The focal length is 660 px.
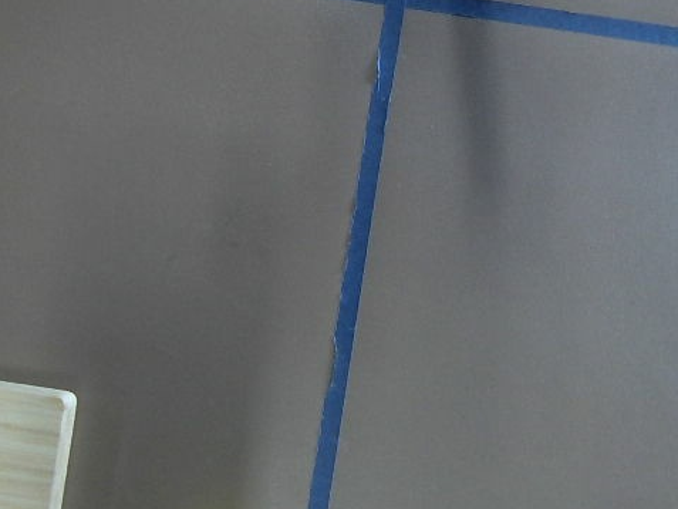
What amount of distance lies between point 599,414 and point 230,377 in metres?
0.19

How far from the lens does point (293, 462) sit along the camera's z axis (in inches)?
13.25

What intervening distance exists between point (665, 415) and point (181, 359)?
0.25 m

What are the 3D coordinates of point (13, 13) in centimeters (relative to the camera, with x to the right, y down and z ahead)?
(-17.2, -12.7, 34.1)

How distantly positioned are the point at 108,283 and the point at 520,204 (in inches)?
8.57

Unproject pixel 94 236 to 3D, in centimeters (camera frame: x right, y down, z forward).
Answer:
(-12.7, -0.9, 33.8)

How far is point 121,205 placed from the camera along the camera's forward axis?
1.112ft

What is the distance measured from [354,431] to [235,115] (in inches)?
6.88

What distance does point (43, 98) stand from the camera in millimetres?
339

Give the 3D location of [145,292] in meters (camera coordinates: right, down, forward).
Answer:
(-0.100, 0.020, 0.338)

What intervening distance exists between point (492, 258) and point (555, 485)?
0.12 metres

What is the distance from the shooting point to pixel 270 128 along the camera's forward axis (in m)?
0.34

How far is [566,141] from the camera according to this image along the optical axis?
1.133 ft

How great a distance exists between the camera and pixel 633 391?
0.34 metres

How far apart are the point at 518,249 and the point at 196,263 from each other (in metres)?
0.17

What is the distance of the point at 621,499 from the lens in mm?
340

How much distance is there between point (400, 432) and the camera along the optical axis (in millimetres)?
338

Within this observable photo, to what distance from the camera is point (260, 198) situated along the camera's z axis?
341 millimetres
